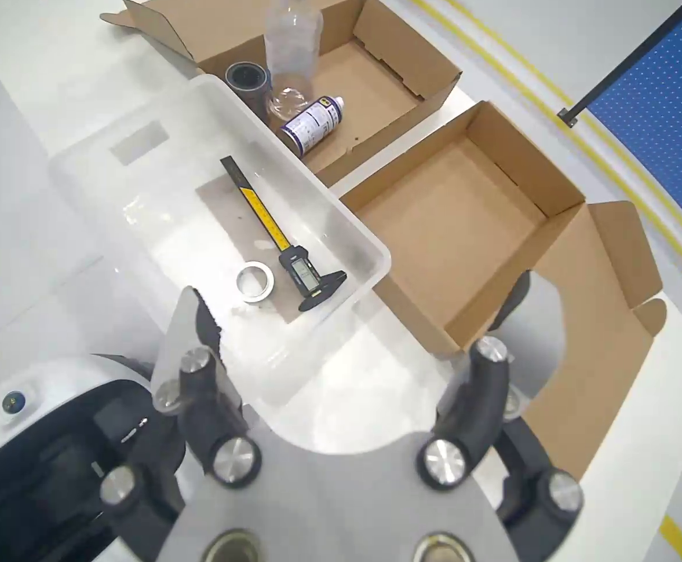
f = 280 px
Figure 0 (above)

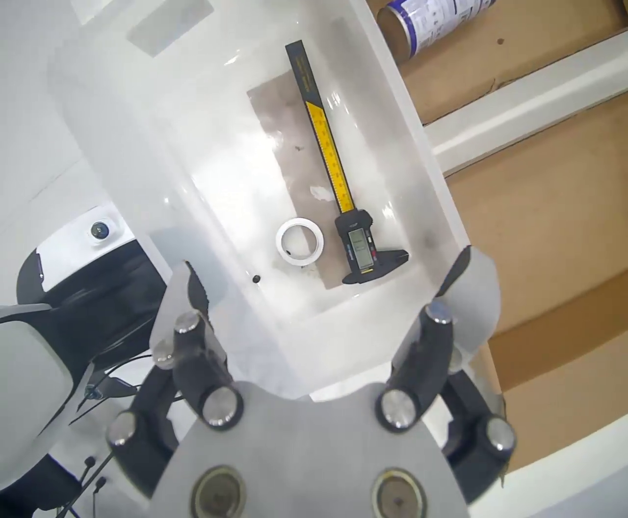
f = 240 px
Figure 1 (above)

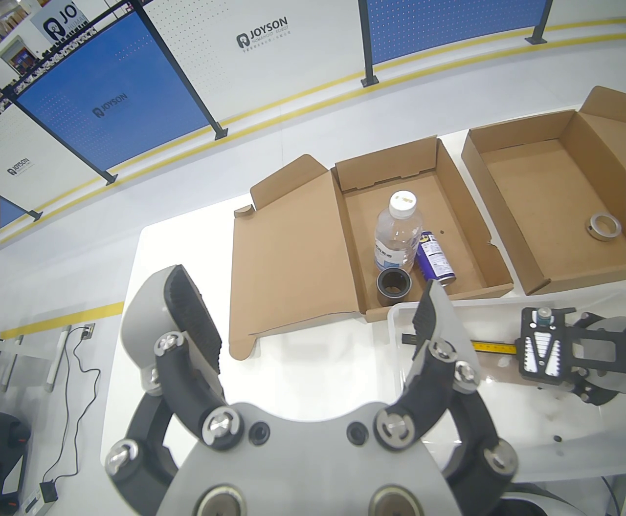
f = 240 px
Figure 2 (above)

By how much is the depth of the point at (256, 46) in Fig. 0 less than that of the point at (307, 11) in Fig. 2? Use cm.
122.3
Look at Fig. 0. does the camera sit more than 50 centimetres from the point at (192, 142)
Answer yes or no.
no
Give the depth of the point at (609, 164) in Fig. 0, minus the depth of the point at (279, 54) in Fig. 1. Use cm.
153.3
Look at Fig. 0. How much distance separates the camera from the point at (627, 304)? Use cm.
41.6
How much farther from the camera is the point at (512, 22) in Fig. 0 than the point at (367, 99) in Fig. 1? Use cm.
149.0
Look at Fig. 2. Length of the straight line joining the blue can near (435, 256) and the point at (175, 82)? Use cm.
258.4
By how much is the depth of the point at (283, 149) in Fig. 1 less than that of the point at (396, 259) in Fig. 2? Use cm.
11.6
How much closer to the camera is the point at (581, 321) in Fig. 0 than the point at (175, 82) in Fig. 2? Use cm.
153.7
